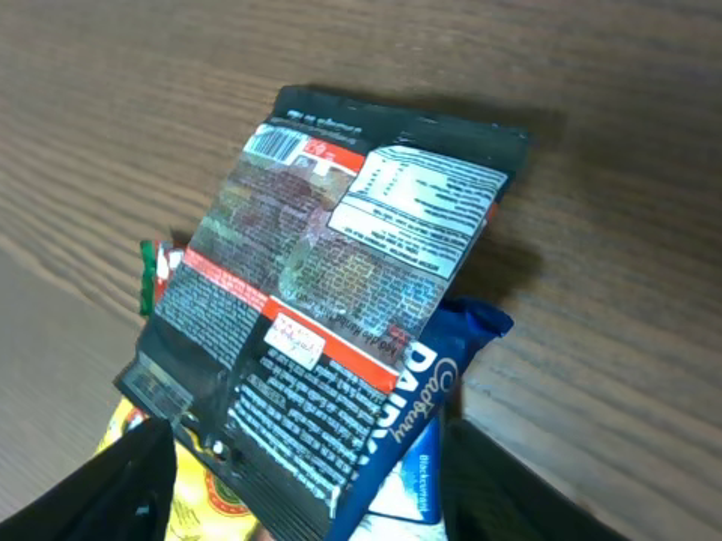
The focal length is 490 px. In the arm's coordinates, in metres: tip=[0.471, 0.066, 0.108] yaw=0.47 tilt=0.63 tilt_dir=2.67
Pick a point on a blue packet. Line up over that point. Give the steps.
Blue packet: at (429, 429)
Spot straight below the gripper: (381, 384)
Gap right in the image: about 0.012 m
Gap up in the image: about -0.019 m
Image right, in the arm's axes = (cos(yaw), sin(yaw)) = (cos(0.47), sin(0.47)) = (0.892, 0.453)
Image up, in the arm's axes = (-sin(yaw), cos(yaw)) = (-0.453, 0.892)
Move = gap right * image right + gap up * image up = 0.012 * (0.892, 0.453) + (-0.019) * (-0.453, 0.892) = (0.019, -0.012) m
New position = tip + move = (0.471, 0.066) + (0.019, -0.012) = (0.490, 0.054) m
Distance to move = sqrt(0.019^2 + (-0.012)^2) = 0.022 m
Lined up before moving (within 0.02 m)? 0.022 >= 0.02, so no
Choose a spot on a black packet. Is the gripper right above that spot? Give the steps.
Black packet: at (330, 286)
Spot straight below the gripper: (381, 384)
Gap right in the image: about -0.022 m
Gap up in the image: about 0.031 m
Image right, in the arm's axes = (cos(yaw), sin(yaw)) = (cos(0.47), sin(0.47)) = (0.892, 0.453)
Image up, in the arm's axes = (-sin(yaw), cos(yaw)) = (-0.453, 0.892)
Move = gap right * image right + gap up * image up = -0.022 * (0.892, 0.453) + 0.031 * (-0.453, 0.892) = (-0.034, 0.018) m
New position = tip + move = (0.471, 0.066) + (-0.034, 0.018) = (0.437, 0.084) m
Distance to move = sqrt((-0.034)^2 + 0.018^2) = 0.038 m
Lined up (within 0.02 m)? 0.038 >= 0.02, so no
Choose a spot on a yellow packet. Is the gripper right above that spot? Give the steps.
Yellow packet: at (187, 496)
Spot straight below the gripper: (381, 384)
Gap right in the image: about -0.083 m
Gap up in the image: about -0.055 m
Image right, in the arm's axes = (cos(yaw), sin(yaw)) = (cos(0.47), sin(0.47)) = (0.892, 0.453)
Image up, in the arm's axes = (-sin(yaw), cos(yaw)) = (-0.453, 0.892)
Move = gap right * image right + gap up * image up = -0.083 * (0.892, 0.453) + (-0.055) * (-0.453, 0.892) = (-0.049, -0.087) m
New position = tip + move = (0.471, 0.066) + (-0.049, -0.087) = (0.422, -0.021) m
Distance to move = sqrt((-0.049)^2 + (-0.087)^2) = 0.100 m
Lined up (within 0.02 m)? 0.100 >= 0.02, so no
